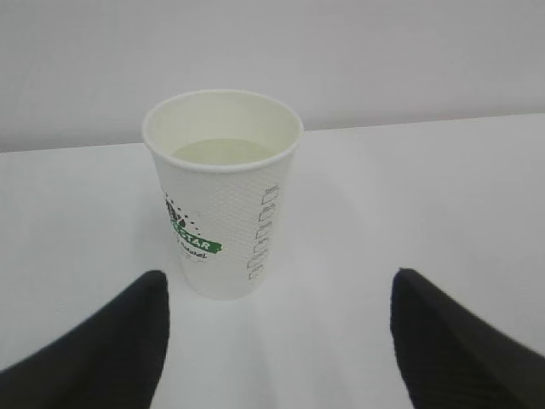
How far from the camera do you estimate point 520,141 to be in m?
0.481

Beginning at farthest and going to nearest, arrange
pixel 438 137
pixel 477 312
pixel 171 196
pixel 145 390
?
pixel 438 137 → pixel 477 312 → pixel 171 196 → pixel 145 390

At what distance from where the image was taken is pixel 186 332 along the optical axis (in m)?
0.260

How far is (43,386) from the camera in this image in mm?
67

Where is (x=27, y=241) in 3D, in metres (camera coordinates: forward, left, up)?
(0.313, 0.182, -0.038)

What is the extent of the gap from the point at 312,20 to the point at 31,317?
1.107ft

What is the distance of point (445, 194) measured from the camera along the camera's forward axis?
1.281 feet

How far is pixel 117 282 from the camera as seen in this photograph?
28.8 cm

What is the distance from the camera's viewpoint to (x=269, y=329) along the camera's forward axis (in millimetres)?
265

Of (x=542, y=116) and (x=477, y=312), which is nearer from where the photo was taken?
(x=477, y=312)

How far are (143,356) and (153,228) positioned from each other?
24.1cm

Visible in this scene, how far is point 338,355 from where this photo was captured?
253 mm

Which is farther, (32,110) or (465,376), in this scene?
(32,110)

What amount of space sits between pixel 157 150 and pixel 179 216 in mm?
43

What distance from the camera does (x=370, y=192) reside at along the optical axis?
38.8 cm

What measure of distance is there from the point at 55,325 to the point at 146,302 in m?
0.196

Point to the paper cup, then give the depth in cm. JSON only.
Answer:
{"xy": [223, 192], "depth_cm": 20.6}

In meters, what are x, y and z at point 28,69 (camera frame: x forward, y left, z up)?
(0.375, 0.217, 0.108)
